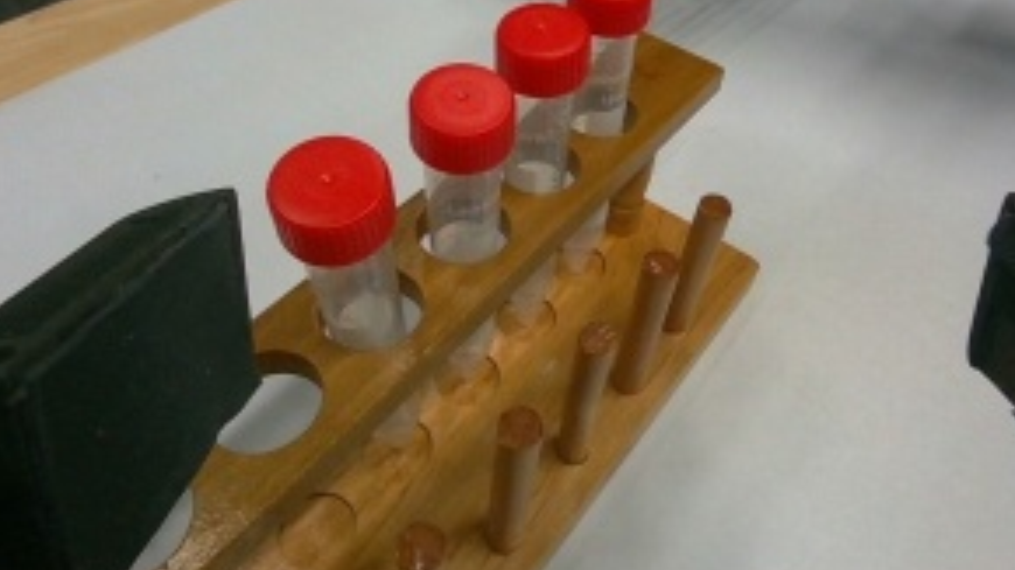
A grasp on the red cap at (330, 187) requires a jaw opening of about 2.0 centimetres.
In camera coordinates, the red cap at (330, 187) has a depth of 12.6 centimetres.
